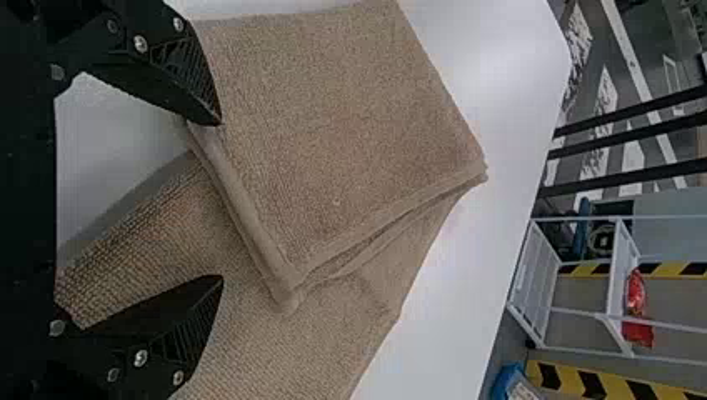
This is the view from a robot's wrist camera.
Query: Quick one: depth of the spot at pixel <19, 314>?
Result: 8.7 centimetres
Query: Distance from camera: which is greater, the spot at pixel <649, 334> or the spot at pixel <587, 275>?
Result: the spot at pixel <587, 275>
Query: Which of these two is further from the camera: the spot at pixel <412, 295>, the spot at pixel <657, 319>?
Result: the spot at pixel <657, 319>
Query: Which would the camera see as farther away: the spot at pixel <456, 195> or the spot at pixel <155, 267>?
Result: the spot at pixel <456, 195>
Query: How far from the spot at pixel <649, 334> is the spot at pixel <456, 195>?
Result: 172.3 centimetres
